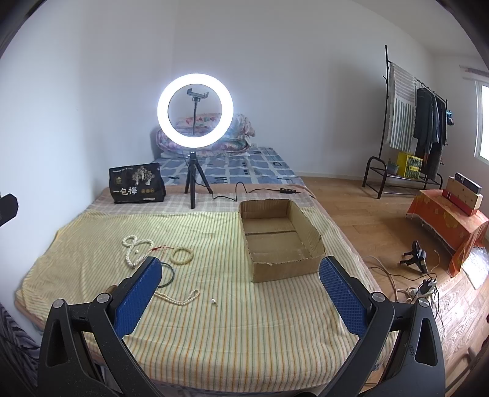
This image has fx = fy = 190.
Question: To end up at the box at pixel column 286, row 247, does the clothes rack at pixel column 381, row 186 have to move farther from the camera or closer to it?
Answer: closer

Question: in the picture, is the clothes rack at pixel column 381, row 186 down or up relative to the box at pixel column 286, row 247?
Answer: up

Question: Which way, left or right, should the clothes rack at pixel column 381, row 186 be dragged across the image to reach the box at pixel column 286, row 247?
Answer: left

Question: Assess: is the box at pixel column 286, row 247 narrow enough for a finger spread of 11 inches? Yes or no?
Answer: yes

